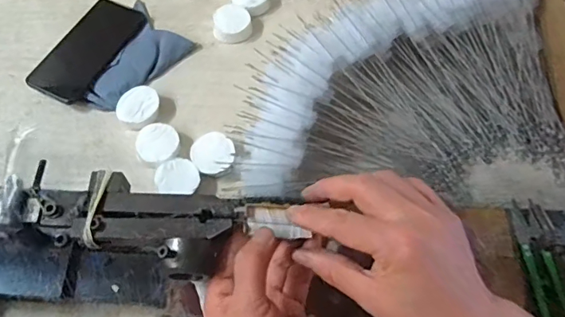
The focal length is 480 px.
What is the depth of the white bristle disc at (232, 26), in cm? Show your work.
Opposite edges: (231, 2), (231, 44)
Physical span ~ 5.4 cm
Apparent span = 44 - 2 = 42 px
Depth = focal length * physical span / apparent span = 480 * 5.4 / 42 = 61.7 cm
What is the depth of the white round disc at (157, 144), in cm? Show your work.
Opposite edges: (135, 144), (180, 144)
Physical span ~ 5.1 cm
Apparent span = 180 - 135 = 45 px
Depth = focal length * physical span / apparent span = 480 * 5.1 / 45 = 54.4 cm
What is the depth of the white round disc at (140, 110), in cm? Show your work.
Opposite edges: (115, 107), (159, 107)
Physical span ~ 5.2 cm
Apparent span = 159 - 115 = 44 px
Depth = focal length * physical span / apparent span = 480 * 5.2 / 44 = 56.7 cm
